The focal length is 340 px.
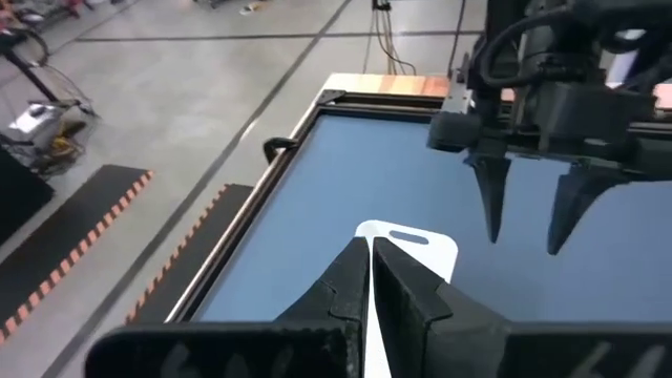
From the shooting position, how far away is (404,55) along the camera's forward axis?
9.648 feet

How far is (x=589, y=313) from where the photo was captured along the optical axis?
43.0 cm

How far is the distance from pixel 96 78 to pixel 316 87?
288.0 centimetres

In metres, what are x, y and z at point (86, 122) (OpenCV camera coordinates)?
(-2.425, -0.674, 3.230)

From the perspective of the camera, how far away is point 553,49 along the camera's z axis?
257 millimetres

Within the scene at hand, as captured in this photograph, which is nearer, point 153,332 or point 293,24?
point 153,332

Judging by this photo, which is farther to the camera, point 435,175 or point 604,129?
point 435,175

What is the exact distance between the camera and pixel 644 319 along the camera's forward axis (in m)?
0.415

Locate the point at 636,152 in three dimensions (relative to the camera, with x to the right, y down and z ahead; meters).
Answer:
(0.223, -0.030, 0.252)

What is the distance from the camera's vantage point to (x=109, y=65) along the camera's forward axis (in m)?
4.126

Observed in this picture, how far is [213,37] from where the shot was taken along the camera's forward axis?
13.442 feet

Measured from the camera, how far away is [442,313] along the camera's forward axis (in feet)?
0.197

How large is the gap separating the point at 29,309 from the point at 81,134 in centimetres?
183.6

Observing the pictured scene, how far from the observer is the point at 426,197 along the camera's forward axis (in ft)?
1.989

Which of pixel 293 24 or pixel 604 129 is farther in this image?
pixel 293 24

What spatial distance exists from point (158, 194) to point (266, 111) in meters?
1.031

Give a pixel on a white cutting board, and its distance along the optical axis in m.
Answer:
(414,244), 0.484 m

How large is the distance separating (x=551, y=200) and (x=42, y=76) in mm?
4386
